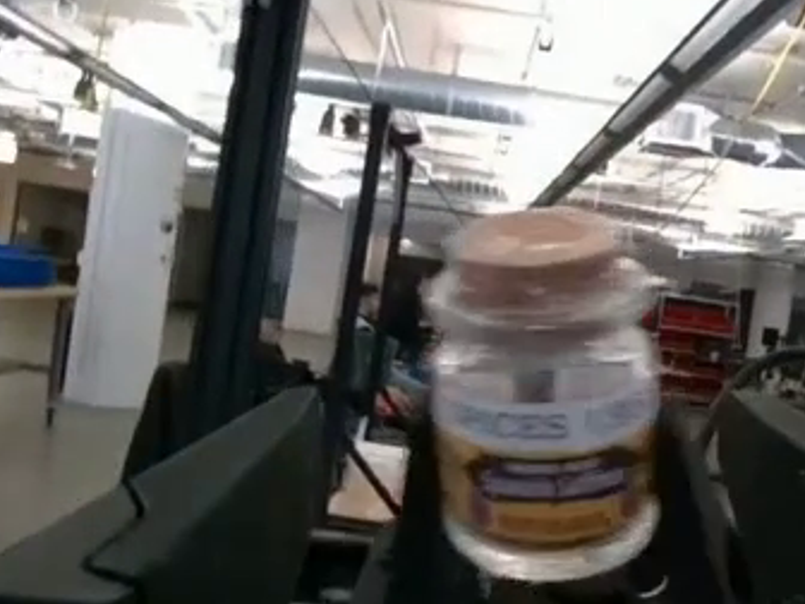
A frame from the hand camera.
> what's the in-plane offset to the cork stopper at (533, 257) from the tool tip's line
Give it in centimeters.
0.2 right / 1.6 up
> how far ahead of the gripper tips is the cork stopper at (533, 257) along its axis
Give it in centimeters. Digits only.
2.6
